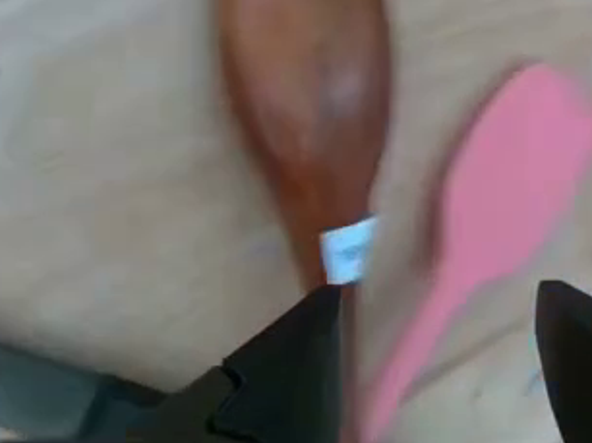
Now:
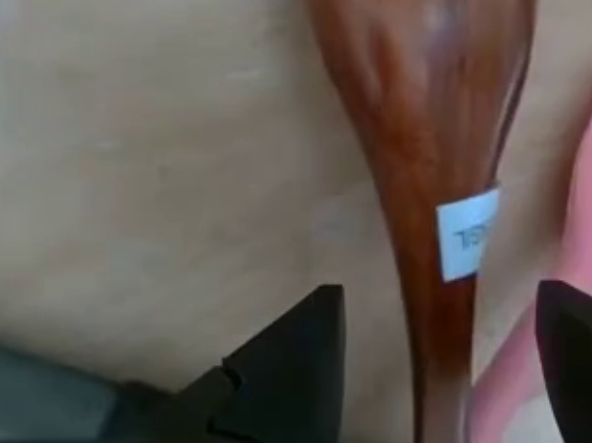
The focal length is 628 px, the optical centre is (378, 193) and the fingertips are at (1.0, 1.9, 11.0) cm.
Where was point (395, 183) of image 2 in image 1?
[295, 216]
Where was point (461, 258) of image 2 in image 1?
[343, 270]
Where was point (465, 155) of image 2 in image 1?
[341, 191]
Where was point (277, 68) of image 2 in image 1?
[206, 137]
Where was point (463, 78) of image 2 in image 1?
[342, 140]
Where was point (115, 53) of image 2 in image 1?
[88, 131]
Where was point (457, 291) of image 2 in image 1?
[343, 294]
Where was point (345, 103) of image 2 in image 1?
[257, 160]
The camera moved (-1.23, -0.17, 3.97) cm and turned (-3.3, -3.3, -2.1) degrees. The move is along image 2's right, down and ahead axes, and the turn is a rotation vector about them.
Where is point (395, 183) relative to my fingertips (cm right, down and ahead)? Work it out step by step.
In image 1: (295, 216)
Lens distortion: small
Without the rotation = (295, 216) rotated by (3.3, 3.3, 2.1) degrees = (331, 177)
Shift in x = 331 - 395 = -64 px
Pixels from centre = 331 - 378 = -47 px
Depth = (focal length * move right - pixels from centre * move ahead) / shift = (628 * (-1.23) - (-47) * 3.97) / (-64) = (-772.44 - (-186.59)) / (-64) = -585.85 / (-64) = 9.2 cm
Right of the camera = (x - centre x) * depth / focal length = (395 - 378) * 9.2 / 628 = 0.2 cm
Down from the camera = (y - centre y) * depth / focal length = (183 - 193) * 9.2 / 628 = -0.1 cm
Offset = (right, down, depth) - fingertips = (0.2, -0.1, 9.2) - (1.0, 1.9, 11.0) = (-0.8, -2.0, -1.8) cm
Is that point where the fingertips would close? no
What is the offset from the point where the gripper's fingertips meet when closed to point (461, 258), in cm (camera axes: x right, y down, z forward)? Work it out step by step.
In image 1: (343, 270)
Lens distortion: small
Without the rotation = (343, 270) rotated by (3.3, 3.3, 2.1) degrees = (377, 233)
Shift in x = 377 - 461 = -84 px
Pixels from centre = 377 - 378 = -1 px
Depth = (focal length * move right - pixels from centre * move ahead) / shift = (628 * (-1.23) - (-1) * 3.97) / (-84) = (-772.44 - (-3.97)) / (-84) = -768.47 / (-84) = 9.1 cm
Right of the camera = (x - centre x) * depth / focal length = (461 - 378) * 9.1 / 628 = 1.2 cm
Down from the camera = (y - centre y) * depth / focal length = (258 - 193) * 9.1 / 628 = 0.9 cm
Offset = (right, down, depth) - fingertips = (1.2, 0.9, 9.1) - (1.0, 1.9, 11.0) = (0.2, -1.0, -1.9) cm
Is that point where the fingertips would close? maybe
